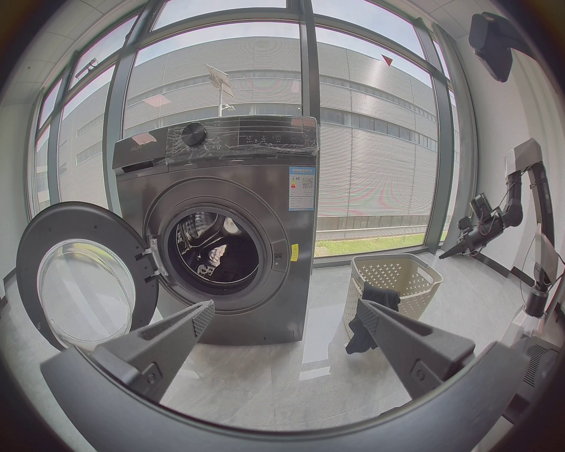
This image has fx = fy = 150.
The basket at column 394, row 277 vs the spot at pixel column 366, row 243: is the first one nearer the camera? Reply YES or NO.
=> YES
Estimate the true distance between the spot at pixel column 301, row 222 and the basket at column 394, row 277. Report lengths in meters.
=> Best guess: 0.659 m.
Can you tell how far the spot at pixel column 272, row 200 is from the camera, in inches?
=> Somewhere near 14.7 in.
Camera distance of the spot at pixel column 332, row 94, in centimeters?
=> It's about 81.6 cm away.
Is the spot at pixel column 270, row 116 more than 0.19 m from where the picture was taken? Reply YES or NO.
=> YES
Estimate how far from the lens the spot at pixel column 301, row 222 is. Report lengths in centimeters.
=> Depth: 40.0 cm.
